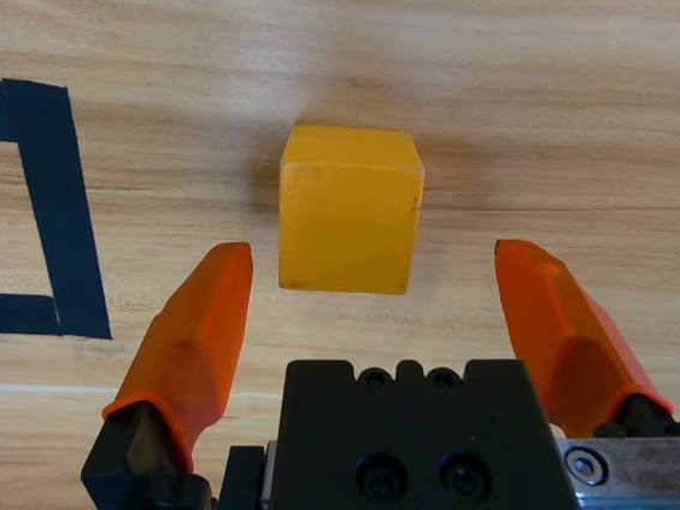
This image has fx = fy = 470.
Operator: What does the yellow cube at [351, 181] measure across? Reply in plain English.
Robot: The real width of the yellow cube at [351, 181] is roughly 1.5 inches.
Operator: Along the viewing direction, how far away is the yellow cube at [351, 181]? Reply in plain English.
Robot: The yellow cube at [351, 181] is at a depth of 4.9 inches.
